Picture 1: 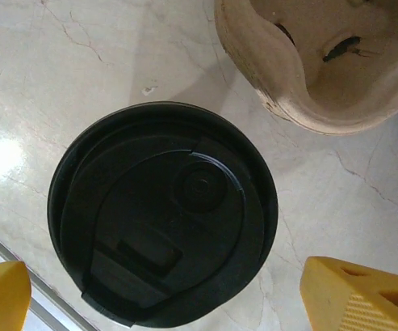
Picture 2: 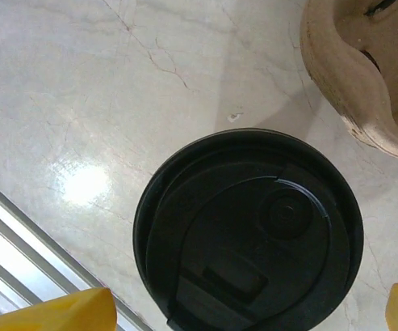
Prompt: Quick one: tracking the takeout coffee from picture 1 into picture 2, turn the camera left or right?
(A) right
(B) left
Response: A

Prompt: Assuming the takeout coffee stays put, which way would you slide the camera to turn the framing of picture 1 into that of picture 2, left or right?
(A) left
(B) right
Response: A

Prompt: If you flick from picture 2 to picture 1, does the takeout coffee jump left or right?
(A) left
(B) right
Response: A

